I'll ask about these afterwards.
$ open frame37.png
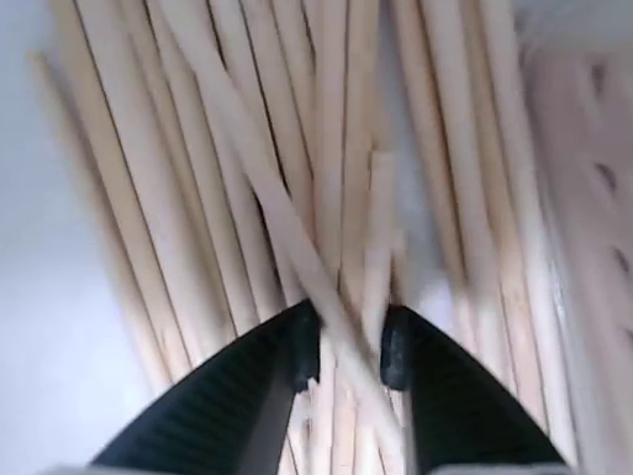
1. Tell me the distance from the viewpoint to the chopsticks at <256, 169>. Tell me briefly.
Approximately 4.6 in.
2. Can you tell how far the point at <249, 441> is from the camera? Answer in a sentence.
I'd estimate 3.5 in.
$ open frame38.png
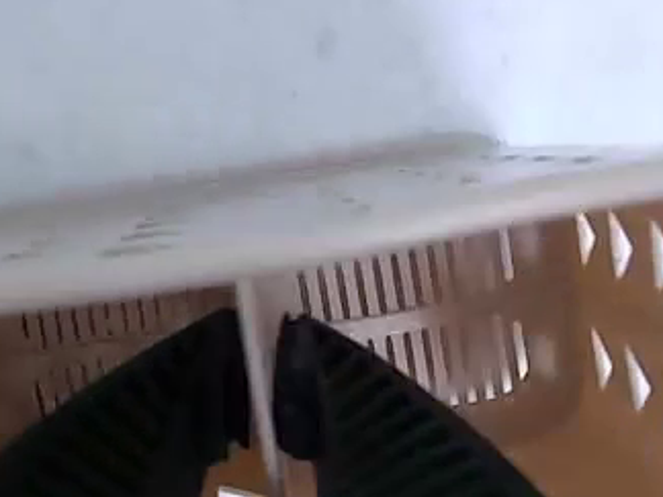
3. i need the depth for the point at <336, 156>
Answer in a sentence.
The point at <336, 156> sits about 9.2 in away.
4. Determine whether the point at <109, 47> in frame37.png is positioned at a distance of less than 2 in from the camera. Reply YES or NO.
NO
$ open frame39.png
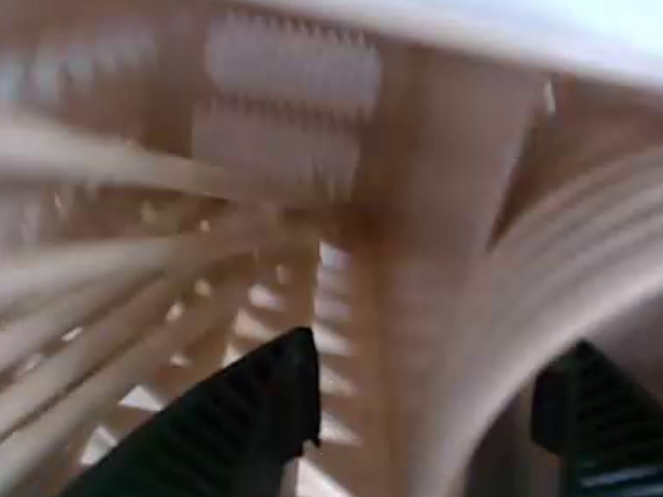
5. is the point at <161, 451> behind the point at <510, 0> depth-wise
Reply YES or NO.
NO
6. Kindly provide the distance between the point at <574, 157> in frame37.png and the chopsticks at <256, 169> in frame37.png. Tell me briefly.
Just about 2.4 in.
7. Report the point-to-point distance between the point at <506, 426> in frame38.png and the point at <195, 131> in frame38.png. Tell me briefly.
4.2 in
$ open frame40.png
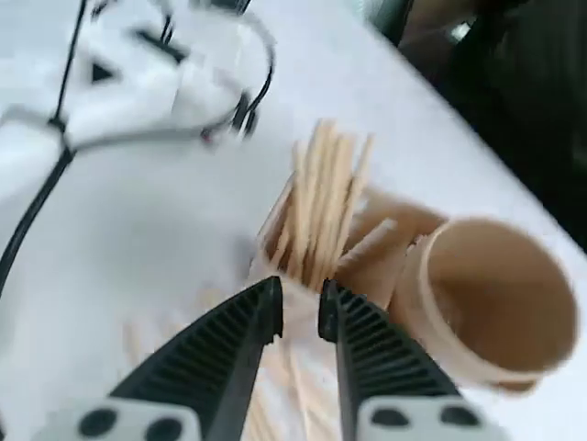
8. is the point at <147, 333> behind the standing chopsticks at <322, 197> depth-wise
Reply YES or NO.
YES
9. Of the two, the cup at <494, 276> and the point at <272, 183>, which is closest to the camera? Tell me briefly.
The cup at <494, 276>, it seems.
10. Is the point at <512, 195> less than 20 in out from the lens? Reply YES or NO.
YES
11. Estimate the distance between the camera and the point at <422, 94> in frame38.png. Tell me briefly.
Depth: 9.2 in.
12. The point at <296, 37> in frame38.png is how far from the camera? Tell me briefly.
Roughly 9.0 in.
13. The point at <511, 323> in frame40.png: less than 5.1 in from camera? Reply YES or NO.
NO
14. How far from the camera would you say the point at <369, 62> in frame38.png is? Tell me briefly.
Roughly 9.1 in.
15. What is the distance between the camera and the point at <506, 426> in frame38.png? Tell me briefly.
Somewhere near 9.1 in.
